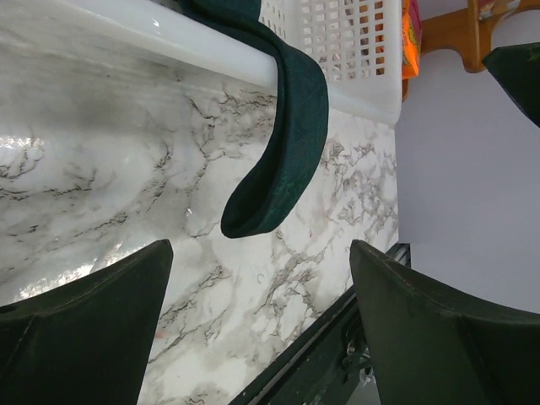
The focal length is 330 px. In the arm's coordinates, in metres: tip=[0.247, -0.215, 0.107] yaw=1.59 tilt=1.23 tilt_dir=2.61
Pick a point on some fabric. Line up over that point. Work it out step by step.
Fabric: at (267, 194)
Spot straight below the gripper: (134, 242)
Offset right in the picture ≈ -0.007 m, ignoring height (the point only appears right of the landing spot because of the viewpoint)
Offset up in the picture ≈ 0.023 m
Picture right, in the arm's axes = (cos(yaw), sin(yaw)) = (cos(1.59), sin(1.59)) = (-0.019, 1.000)
Picture up, in the arm's axes = (-sin(yaw), cos(yaw)) = (-1.000, -0.019)
Move = offset right × picture right + offset up × picture up = -0.007 × (-0.019, 1.000) + 0.023 × (-1.000, -0.019) = (-0.023, -0.007) m
Target = tip + move = (0.247, -0.215) + (-0.023, -0.007) = (0.224, -0.222) m
Length of the move = √((-0.023)² + (-0.007)²) = 0.024 m
Lined up before the move (within 0.02 m)? 0.024 ≥ 0.02, so no
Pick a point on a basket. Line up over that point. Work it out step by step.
Basket: at (351, 37)
Spot straight below the gripper: (134, 242)
Offset right in the picture ≈ 0.183 m
Offset up in the picture ≈ 0.197 m
Picture right, in the arm's axes = (cos(yaw), sin(yaw)) = (cos(1.59), sin(1.59)) = (-0.019, 1.000)
Picture up, in the arm's axes = (-sin(yaw), cos(yaw)) = (-1.000, -0.019)
Move = offset right × picture right + offset up × picture up = 0.183 × (-0.019, 1.000) + 0.197 × (-1.000, -0.019) = (-0.200, 0.179) m
Target = tip + move = (0.247, -0.215) + (-0.200, 0.179) = (0.047, -0.036) m
Length of the move = √((-0.200)² + 0.179²) = 0.268 m
Lined up before the move (within 0.02 m)? 0.268 ≥ 0.02, so no
